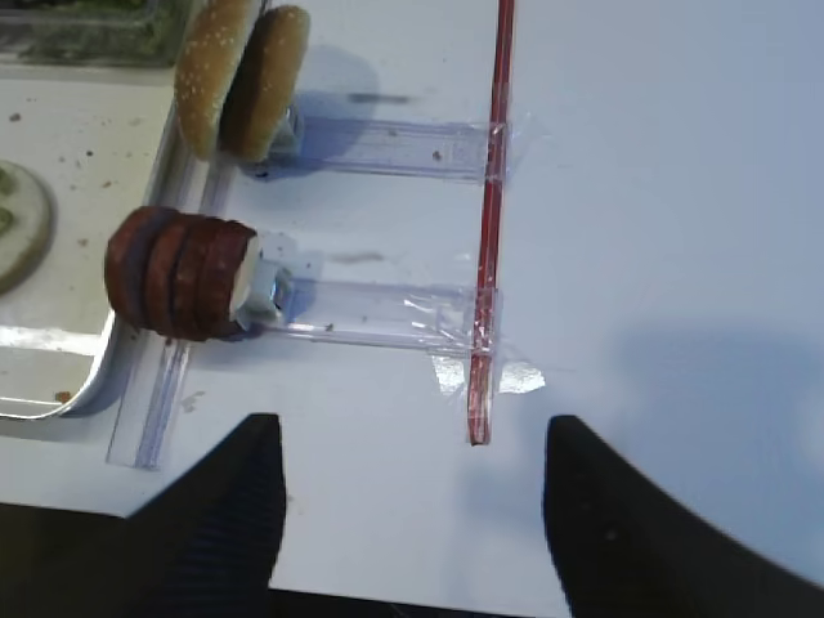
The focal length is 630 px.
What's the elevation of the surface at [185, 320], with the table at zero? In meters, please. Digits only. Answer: 0.046
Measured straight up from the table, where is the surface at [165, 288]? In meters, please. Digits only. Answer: 0.060
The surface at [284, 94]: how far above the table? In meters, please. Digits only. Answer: 0.078
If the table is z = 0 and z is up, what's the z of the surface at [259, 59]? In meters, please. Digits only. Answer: 0.087
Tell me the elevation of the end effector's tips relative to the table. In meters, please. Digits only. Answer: 0.210
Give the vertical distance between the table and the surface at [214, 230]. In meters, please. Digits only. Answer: 0.056
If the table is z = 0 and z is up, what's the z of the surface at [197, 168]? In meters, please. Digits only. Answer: 0.000
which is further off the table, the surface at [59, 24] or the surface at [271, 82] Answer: surface at [271, 82]
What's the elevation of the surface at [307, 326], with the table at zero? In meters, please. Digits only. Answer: 0.000
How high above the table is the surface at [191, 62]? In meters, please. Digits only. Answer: 0.096
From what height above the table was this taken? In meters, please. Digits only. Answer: 0.334
